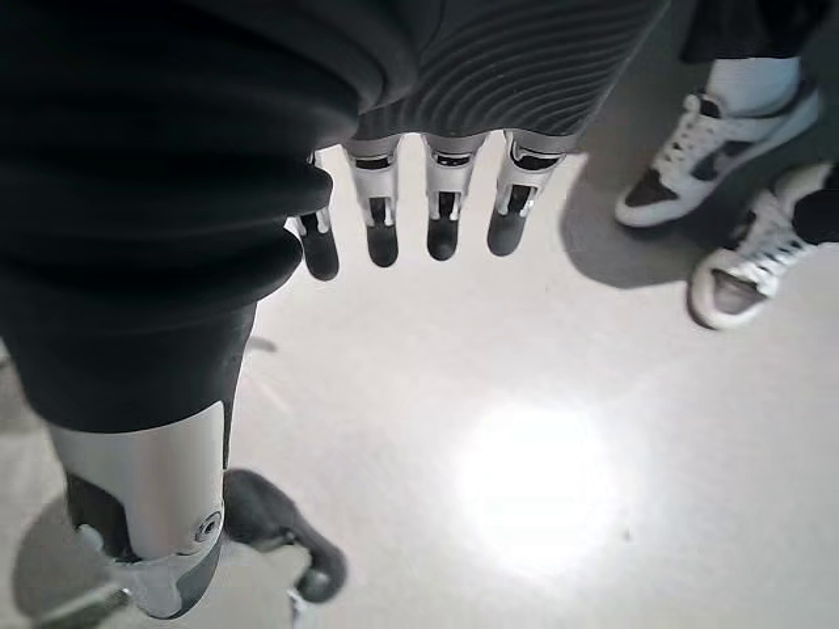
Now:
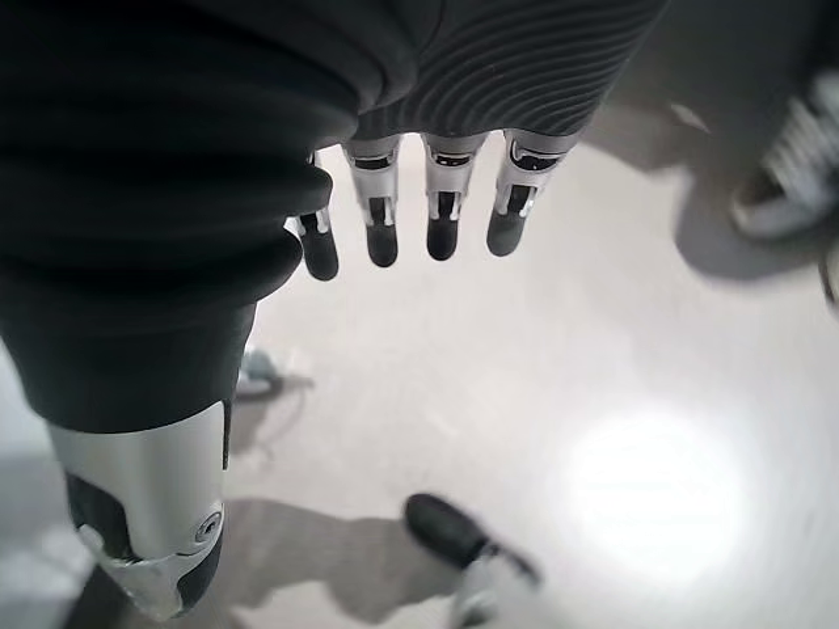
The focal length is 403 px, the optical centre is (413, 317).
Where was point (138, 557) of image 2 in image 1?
on the gripper
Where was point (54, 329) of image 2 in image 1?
on the gripper
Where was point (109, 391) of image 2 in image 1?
on the gripper
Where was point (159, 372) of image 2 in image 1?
on the gripper
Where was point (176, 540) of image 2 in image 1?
on the gripper
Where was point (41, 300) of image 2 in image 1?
on the gripper
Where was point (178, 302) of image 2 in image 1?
on the gripper
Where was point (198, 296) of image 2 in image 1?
on the gripper
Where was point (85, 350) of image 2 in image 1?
on the gripper
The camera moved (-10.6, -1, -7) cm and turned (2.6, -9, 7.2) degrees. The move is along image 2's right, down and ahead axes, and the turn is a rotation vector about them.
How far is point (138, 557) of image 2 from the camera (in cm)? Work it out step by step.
Match in image 1: it moves with the camera, so can't triangulate
Depth by eye ≈ 6.4 cm
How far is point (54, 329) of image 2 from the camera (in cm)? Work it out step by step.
Match in image 1: it moves with the camera, so can't triangulate
Depth by eye ≈ 4.5 cm
